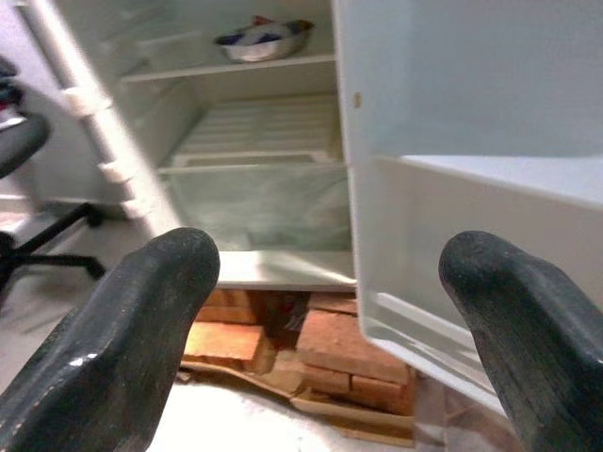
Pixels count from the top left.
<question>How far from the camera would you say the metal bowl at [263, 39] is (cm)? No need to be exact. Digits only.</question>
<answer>57</answer>
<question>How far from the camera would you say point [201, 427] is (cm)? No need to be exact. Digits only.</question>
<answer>82</answer>
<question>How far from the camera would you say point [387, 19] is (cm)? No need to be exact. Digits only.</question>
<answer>33</answer>
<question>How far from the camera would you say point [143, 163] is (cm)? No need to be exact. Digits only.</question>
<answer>70</answer>
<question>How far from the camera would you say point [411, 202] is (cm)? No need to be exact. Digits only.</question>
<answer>43</answer>
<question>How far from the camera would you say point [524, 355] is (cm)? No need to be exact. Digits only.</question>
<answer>7</answer>
